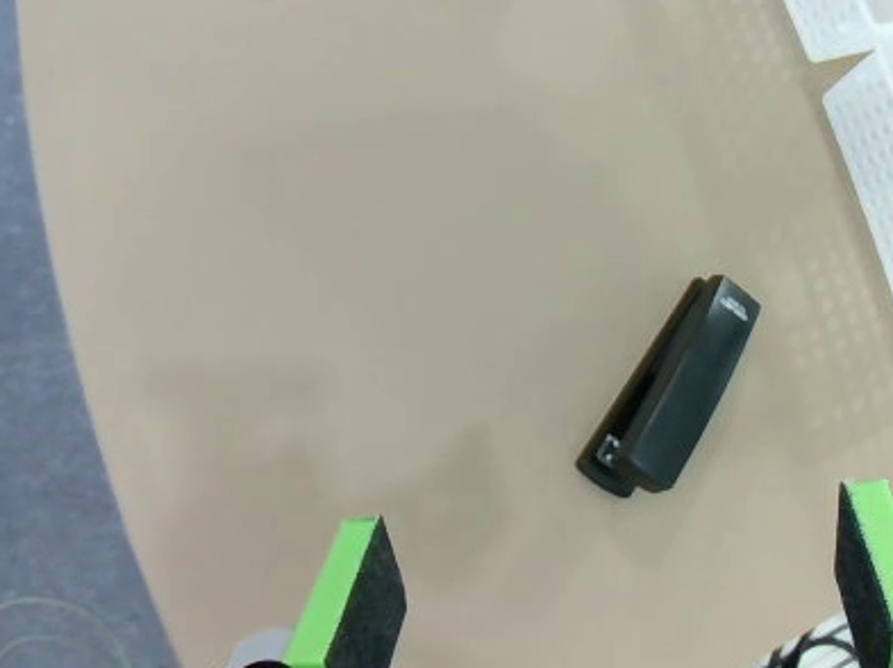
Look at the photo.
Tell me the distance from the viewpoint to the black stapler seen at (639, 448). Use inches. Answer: 14.4in.
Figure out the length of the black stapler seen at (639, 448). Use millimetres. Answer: 120mm.
